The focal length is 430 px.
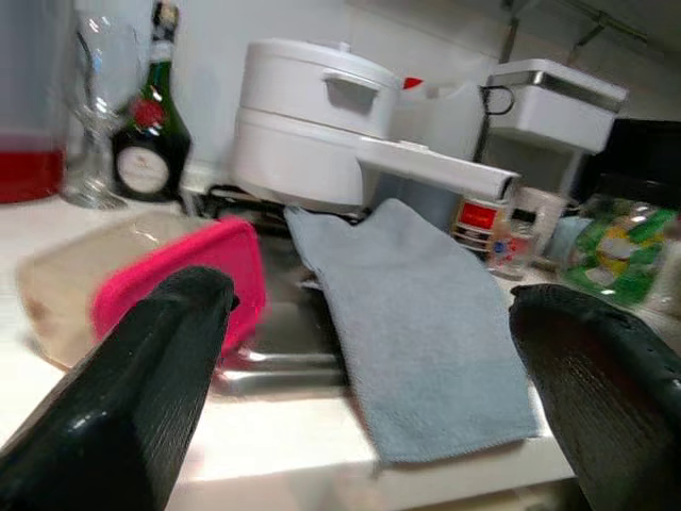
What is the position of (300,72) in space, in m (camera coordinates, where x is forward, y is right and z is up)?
(0.452, -0.040, 0.184)

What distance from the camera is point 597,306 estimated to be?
0.078 metres

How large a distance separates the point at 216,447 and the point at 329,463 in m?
0.047

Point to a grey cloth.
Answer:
(425, 320)

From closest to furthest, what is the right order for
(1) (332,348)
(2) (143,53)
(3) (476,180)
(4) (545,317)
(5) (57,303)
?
(4) (545,317) → (5) (57,303) → (1) (332,348) → (3) (476,180) → (2) (143,53)

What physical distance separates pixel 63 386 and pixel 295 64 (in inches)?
17.57

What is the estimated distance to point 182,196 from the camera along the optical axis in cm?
59.1

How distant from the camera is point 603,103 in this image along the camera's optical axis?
772 mm

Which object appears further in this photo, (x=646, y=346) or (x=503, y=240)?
(x=503, y=240)

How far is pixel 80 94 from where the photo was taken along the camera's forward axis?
19.84 inches

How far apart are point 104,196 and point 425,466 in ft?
1.541

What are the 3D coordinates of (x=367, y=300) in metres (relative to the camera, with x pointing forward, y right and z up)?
(0.254, 0.017, -0.030)

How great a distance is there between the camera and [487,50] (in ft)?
2.662

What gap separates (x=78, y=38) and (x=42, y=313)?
16.39 inches

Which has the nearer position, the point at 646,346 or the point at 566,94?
the point at 646,346

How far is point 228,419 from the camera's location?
0.614 feet

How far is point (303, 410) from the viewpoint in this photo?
0.674ft

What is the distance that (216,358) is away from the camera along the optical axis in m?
0.095

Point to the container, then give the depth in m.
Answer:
(243, 264), 0.226 m
